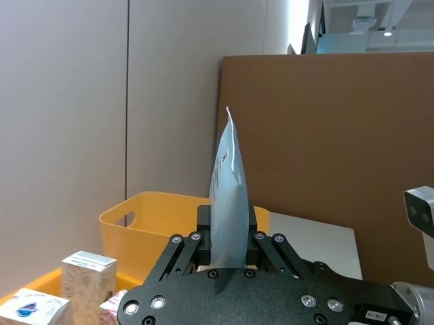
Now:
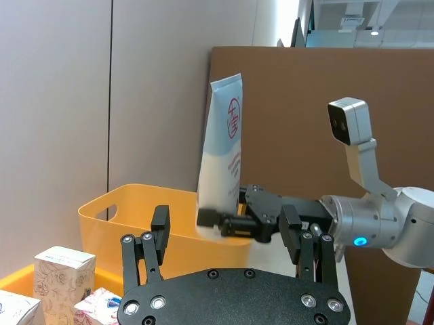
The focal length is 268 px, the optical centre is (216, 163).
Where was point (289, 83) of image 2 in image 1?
[300, 90]
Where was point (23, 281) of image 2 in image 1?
[52, 283]
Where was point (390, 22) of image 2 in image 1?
[404, 22]
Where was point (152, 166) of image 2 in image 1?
[167, 174]
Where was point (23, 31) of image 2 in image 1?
[50, 54]
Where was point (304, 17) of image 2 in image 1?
[314, 22]
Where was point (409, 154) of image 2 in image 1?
[424, 157]
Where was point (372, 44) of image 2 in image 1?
[386, 45]
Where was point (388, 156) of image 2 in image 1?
[402, 159]
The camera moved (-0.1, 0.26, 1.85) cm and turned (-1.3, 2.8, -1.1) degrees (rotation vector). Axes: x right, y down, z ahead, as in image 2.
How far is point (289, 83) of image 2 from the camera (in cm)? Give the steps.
Match in image 1: (300, 90)
Lens distortion: small
With the camera's turn undone = (300, 90) rotated by (1.3, -2.8, 1.1) degrees = (288, 86)
Disparity in y = 86 − 83 = 3 px, too small to triangulate
Depth ≈ 81.0 cm
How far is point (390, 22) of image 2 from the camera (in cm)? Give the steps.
Match in image 1: (404, 22)
Lens distortion: small
With the camera's turn undone = (404, 22) rotated by (1.3, -2.8, 1.1) degrees = (390, 22)
Disparity in x = 390 − 390 = 0 px, too small to triangulate
Depth ≈ 417.6 cm
